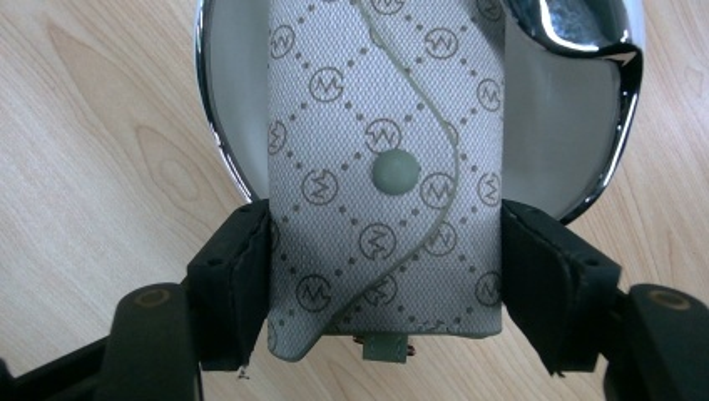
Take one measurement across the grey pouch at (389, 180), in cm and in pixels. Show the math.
Real size ≈ 5.4 cm
Edges: (269, 179), (498, 181)
Apparent size = √((498 - 269)² + (181 - 179)²) = 229 px
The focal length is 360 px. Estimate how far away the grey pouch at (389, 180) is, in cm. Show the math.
Depth = focal length × real size / apparent size = 360 × 5.4 / 229 = 8.5 cm
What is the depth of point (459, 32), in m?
0.084
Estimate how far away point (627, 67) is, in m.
0.092
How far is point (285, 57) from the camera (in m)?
0.084
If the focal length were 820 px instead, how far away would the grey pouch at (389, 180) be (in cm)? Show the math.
Depth = focal length × real size / apparent size = 820 × 5.4 / 229 = 19.3 cm
